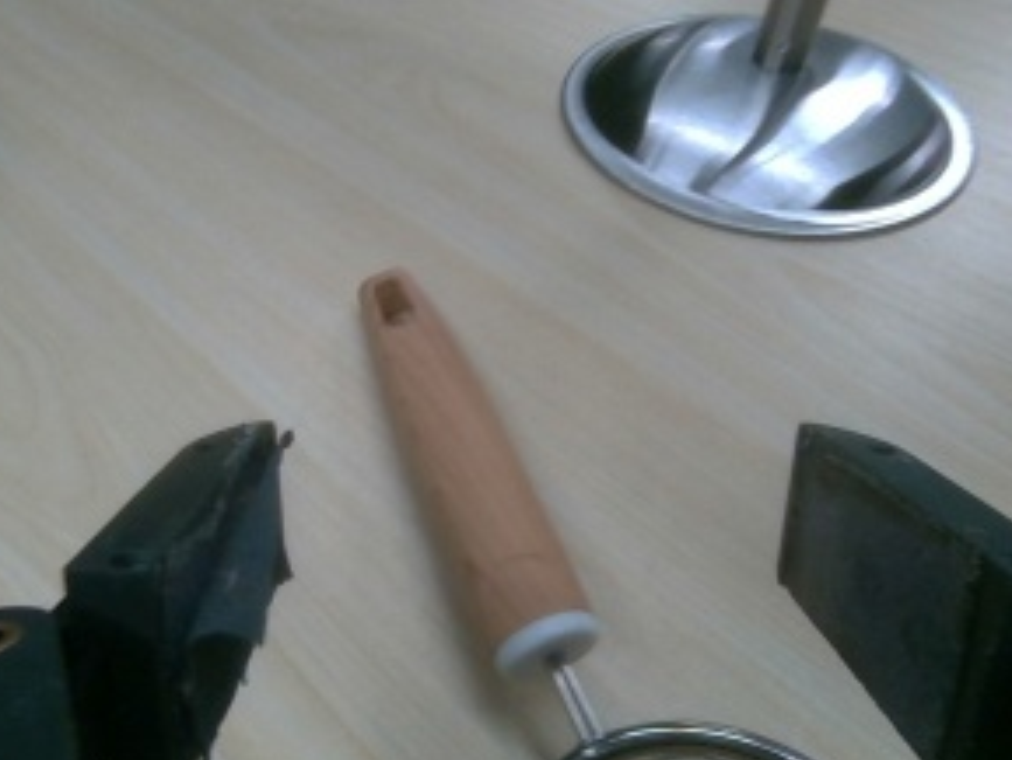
The z-distance from the camera to the handle near [523, 600] is 143 millimeters.
A gripper closing on the handle near [523, 600] needs an opening of about 23 millimeters.
